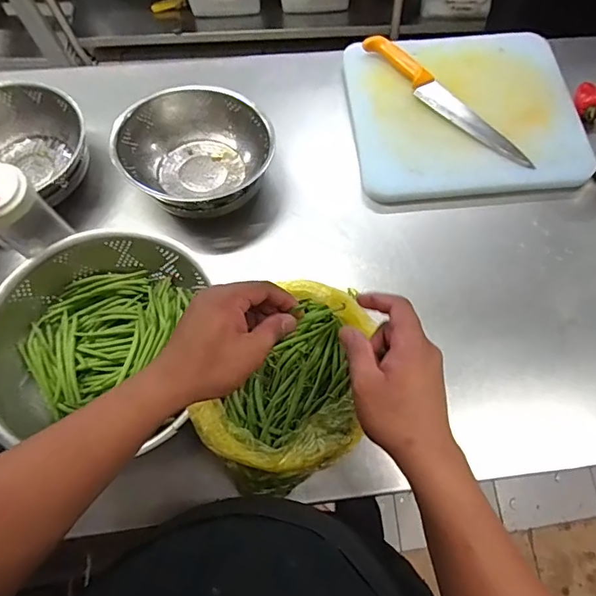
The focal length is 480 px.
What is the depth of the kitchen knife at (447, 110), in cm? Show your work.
Edge pixels: (373, 35), (531, 169)
True size parallel to the image plane ≈ 35.5 cm
Size in the image = √((531 - 373)² + (169 - 35)²) = 207 px
Depth = focal length × true size / size in the image = 480 × 35.5 / 207 = 82.3 cm
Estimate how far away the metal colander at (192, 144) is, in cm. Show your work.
Edge pixels: (109, 151), (274, 151)
True size parallel to the image plane ≈ 26.0 cm
Size in the image = 274 - 109 = 165 px
Depth = focal length × true size / size in the image = 480 × 26.0 / 165 = 75.6 cm
